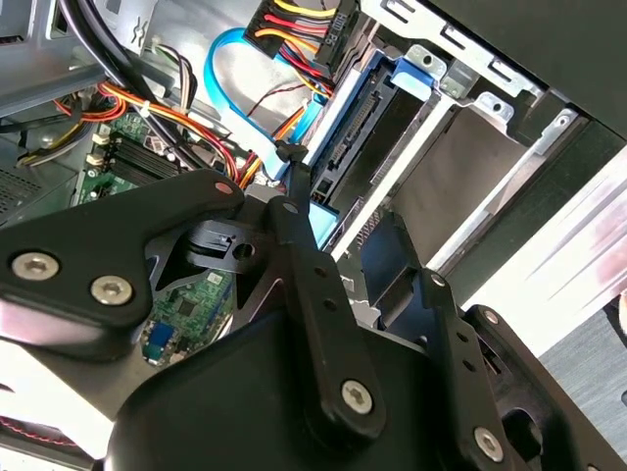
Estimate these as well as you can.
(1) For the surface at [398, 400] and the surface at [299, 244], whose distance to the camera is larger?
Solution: surface at [299, 244]
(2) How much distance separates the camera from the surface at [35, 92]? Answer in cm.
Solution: 21.9
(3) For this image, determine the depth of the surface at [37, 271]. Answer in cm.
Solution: 6.2
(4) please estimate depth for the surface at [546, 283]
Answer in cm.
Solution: 39.6
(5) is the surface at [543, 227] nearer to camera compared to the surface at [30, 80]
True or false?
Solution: true
